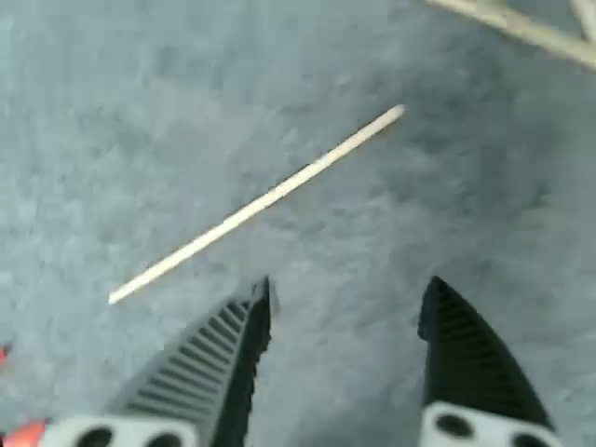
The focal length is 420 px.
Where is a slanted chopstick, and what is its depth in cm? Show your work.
Pixel: (256, 206)
Opposite edges: (109, 302), (404, 108)
Span in pixels = √((404 − 109)² + (302 − 108)²) = 353 px
True span ≈ 19.8 cm
Depth = focal length × true span ÷ span in pixels = 420 × 19.8 ÷ 353 = 23.6 cm
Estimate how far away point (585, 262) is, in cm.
24.2
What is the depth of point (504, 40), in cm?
21.4
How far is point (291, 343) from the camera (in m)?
0.25
